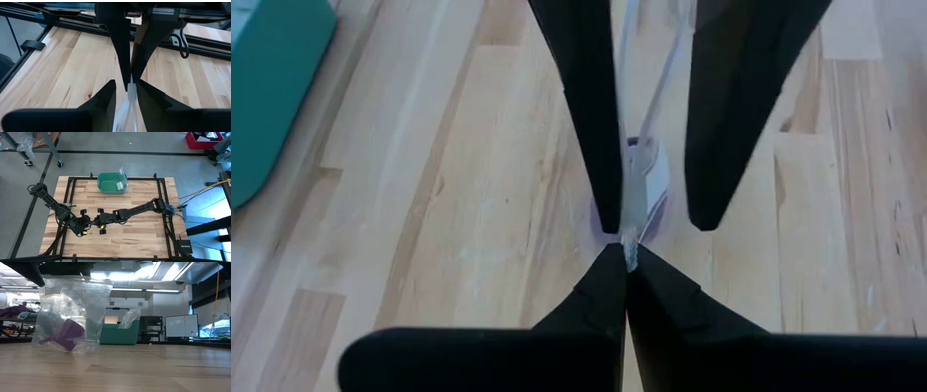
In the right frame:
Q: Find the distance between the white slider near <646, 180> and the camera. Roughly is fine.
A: 11 inches
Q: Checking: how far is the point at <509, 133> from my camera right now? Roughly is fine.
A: 12 inches
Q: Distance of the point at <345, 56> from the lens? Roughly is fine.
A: 14 inches
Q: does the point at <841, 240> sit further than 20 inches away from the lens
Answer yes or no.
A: no
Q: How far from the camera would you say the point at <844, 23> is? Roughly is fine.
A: 12 inches
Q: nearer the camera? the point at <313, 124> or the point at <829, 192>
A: the point at <829, 192>
